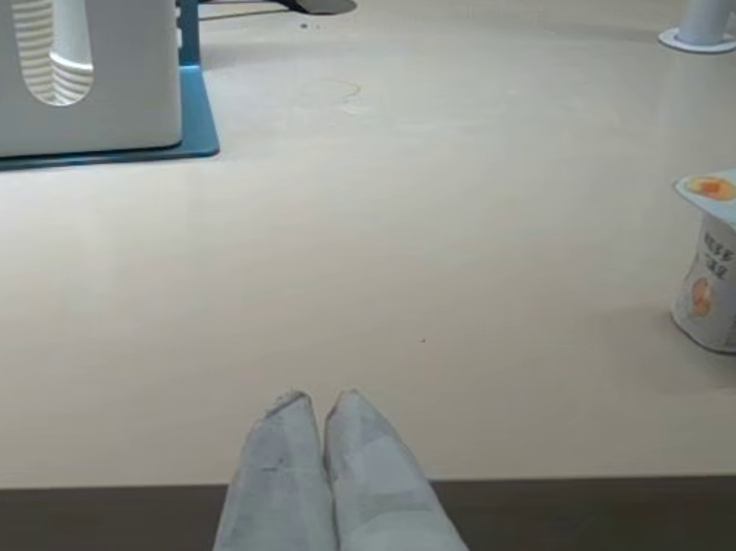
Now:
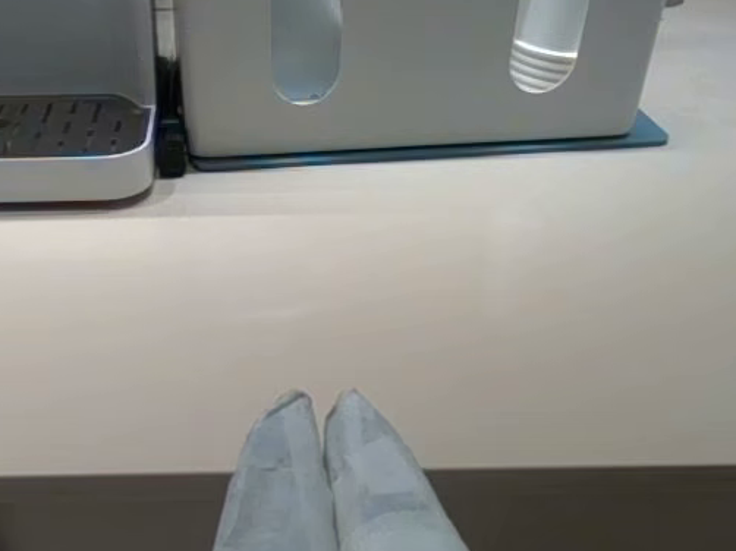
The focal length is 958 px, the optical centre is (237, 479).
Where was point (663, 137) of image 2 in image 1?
[214, 147]
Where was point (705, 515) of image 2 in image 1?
[17, 541]
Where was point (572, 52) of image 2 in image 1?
[88, 64]
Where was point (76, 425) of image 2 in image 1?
out of view
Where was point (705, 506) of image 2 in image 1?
[10, 532]
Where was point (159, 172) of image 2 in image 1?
out of view
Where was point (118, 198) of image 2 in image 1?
out of view
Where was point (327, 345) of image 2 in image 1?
out of view
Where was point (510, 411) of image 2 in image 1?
out of view
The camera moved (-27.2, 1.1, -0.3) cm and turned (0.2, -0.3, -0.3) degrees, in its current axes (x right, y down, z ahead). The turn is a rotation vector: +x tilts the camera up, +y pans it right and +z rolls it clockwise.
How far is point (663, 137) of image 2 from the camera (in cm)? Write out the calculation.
Same point in image 1: (214, 147)
Lens distortion: small
Corrected for the turn = (214, 147) rotated by (-0.2, 0.3, 0.3) degrees = (221, 151)
Parallax in x = 221 - 663 = -442 px
Pixels from centre = 221 - 237 = -16 px
Depth = (focal length * move right - pixels from centre * move ahead) / parallax = (958 * (-27.2) - (-16) * (-0.3)) / (-442) = (-26057.6 - 4.8) / (-442) = -26062.4 / (-442) = 59.0 cm
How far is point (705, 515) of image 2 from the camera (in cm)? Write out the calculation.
Same point in image 1: (17, 541)
Lens distortion: small
Corrected for the turn = (17, 541) rotated by (-0.2, 0.3, 0.3) degrees = (22, 543)
Parallax in x = 22 - 705 = -683 px
Pixels from centre = 22 - 237 = -215 px
Depth = (focal length * move right - pixels from centre * move ahead) / parallax = (958 * (-27.2) - (-215) * (-0.3)) / (-683) = (-26057.6 - 64.5) / (-683) = -26122.1 / (-683) = 38.2 cm
